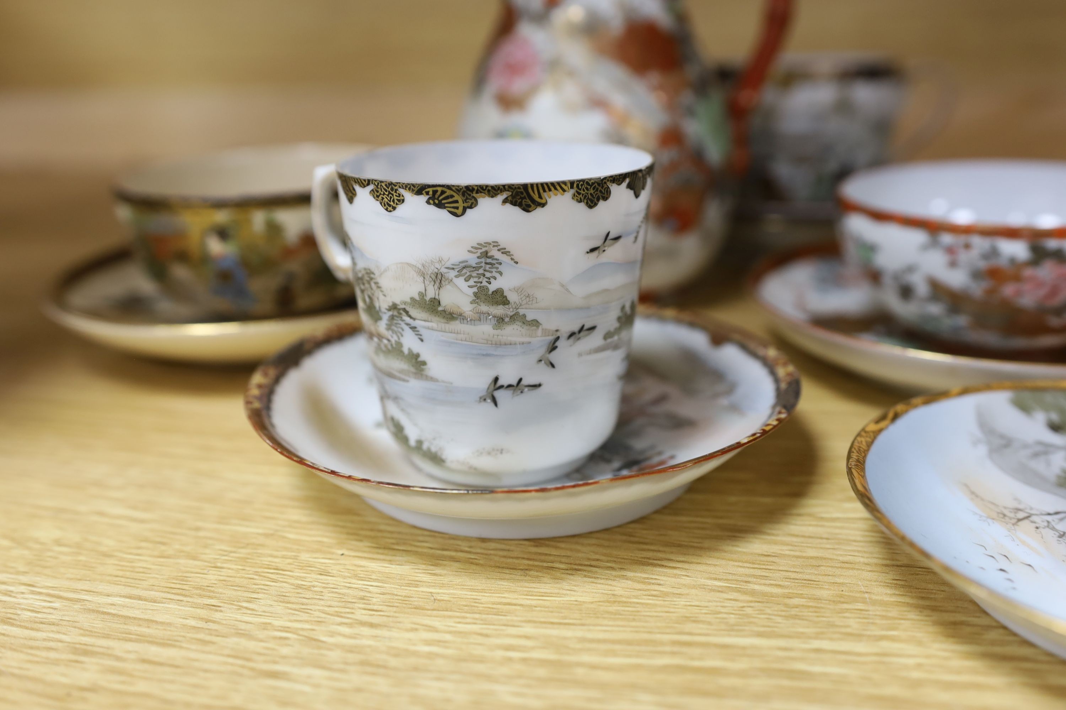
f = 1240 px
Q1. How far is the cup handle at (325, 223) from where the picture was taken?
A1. 28.7 cm

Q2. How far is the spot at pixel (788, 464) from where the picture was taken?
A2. 28.9 cm

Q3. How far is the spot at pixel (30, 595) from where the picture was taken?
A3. 24.8 cm

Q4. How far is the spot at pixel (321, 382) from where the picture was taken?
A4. 30.7 cm

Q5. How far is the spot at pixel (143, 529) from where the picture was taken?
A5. 27.1 cm

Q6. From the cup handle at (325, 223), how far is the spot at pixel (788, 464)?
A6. 12.1 cm

